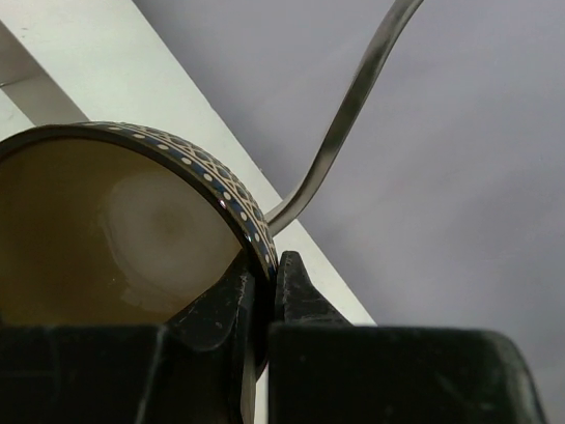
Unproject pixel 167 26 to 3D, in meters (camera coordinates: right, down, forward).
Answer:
(-0.148, -0.239, 0.524)

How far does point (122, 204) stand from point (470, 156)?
1.553 ft

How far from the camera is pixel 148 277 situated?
0.174m

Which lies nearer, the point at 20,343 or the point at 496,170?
the point at 20,343

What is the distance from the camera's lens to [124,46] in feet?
1.381

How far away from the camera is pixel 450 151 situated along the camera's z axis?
0.520 metres

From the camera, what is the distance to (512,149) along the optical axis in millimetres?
504

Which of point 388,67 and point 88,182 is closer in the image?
point 88,182

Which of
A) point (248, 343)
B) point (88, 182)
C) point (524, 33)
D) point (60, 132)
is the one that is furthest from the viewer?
point (524, 33)

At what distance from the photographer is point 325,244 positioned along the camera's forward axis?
1.999 feet

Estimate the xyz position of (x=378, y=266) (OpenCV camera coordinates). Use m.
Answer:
(0.145, 0.082, 0.608)

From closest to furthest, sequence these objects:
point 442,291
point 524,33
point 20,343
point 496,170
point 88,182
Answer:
point 20,343 < point 88,182 < point 524,33 < point 496,170 < point 442,291

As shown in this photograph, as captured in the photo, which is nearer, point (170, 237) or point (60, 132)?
point (60, 132)

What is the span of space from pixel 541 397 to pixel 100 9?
828 millimetres

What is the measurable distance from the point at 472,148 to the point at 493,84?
80 millimetres

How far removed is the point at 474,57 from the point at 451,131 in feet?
0.290

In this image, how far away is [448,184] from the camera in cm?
53.8

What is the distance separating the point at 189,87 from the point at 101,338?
1.619ft

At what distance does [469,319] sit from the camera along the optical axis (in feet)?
2.027

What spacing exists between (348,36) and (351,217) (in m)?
0.239

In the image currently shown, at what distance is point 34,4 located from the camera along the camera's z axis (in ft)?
1.123

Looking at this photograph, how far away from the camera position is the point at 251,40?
0.512 m

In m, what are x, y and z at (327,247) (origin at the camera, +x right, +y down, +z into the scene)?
(0.067, 0.053, 0.611)
